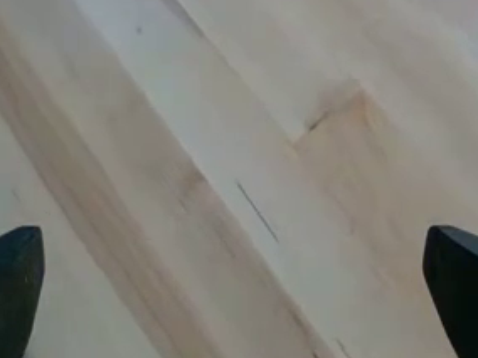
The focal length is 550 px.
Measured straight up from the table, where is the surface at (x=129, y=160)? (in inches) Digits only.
0.0

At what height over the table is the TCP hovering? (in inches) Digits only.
6.4

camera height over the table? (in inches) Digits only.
10.7

